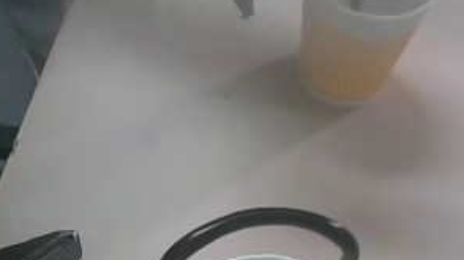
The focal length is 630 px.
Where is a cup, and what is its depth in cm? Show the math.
Pixel: (351, 43)
Edges: (304, 12), (422, 17)
Size in pixels = √((422 - 304)² + (17 - 12)²) = 118 px
Physical size ≈ 6.1 cm
Depth = focal length · physical size / size in pixels = 630 · 6.1 / 118 = 32.6 cm
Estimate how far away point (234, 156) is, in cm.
36.1
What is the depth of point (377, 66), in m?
0.35
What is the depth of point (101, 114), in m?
0.37
